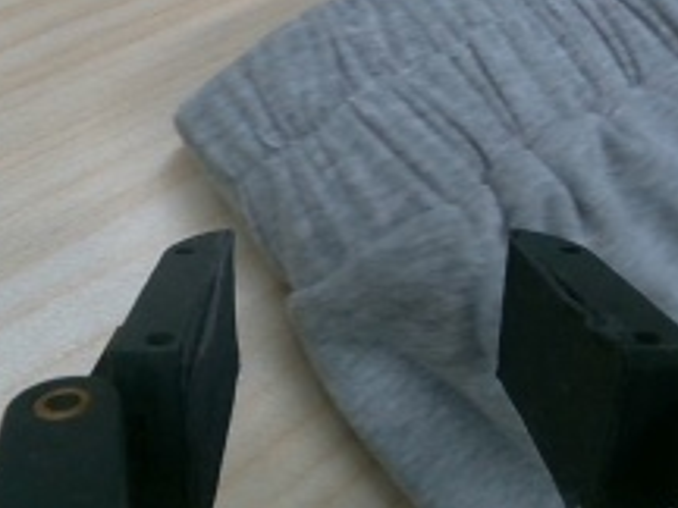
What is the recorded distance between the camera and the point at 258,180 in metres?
0.11

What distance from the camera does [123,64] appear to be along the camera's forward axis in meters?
0.15

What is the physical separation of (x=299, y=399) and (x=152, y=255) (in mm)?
43

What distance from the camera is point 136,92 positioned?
0.15 m

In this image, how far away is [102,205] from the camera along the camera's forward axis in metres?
0.14

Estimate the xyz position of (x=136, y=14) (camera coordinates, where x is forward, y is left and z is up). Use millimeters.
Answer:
(156, 47, 56)

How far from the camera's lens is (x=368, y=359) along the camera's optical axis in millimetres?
109

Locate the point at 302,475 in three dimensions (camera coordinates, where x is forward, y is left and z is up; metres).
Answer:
(0.138, 0.007, -0.044)

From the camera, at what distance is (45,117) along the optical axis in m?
0.14

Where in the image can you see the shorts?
(623, 95)

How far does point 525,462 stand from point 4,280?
0.10 m

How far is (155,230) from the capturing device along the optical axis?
0.469 ft

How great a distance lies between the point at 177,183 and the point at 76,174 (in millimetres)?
21

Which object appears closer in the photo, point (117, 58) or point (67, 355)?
point (67, 355)

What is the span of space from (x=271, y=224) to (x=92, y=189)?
0.05 meters

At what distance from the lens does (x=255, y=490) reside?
13.4 centimetres
